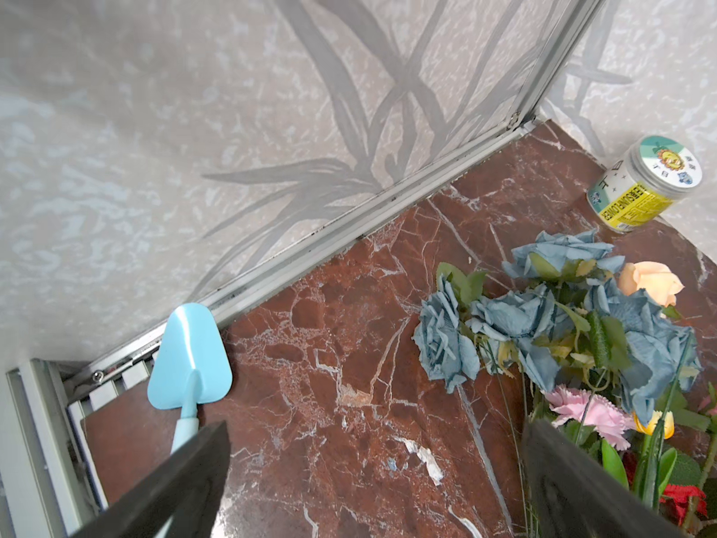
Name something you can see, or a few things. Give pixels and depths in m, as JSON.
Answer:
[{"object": "blue trowel", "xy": [190, 359], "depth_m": 0.294}]

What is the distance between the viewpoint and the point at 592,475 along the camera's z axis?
65 mm

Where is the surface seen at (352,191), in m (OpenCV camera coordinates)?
(-0.006, -0.100, 0.415)

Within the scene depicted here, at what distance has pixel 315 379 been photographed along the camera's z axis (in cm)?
30.7

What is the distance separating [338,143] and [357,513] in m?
0.34

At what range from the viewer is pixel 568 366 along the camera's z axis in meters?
0.26

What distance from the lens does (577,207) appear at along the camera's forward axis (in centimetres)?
41.3

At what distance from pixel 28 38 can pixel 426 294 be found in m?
0.34

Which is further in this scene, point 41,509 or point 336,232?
point 336,232

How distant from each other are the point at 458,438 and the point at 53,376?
397mm

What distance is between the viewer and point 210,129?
23.8 cm

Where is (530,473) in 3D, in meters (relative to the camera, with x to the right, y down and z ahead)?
(0.052, 0.057, 0.087)

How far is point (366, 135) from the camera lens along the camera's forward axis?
1.145 feet

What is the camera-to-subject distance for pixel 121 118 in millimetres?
199

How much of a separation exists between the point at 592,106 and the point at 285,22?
0.48 m

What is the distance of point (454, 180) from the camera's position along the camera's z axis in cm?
42.4

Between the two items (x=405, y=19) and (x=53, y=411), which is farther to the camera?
(x=53, y=411)

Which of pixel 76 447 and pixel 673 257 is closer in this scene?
pixel 76 447
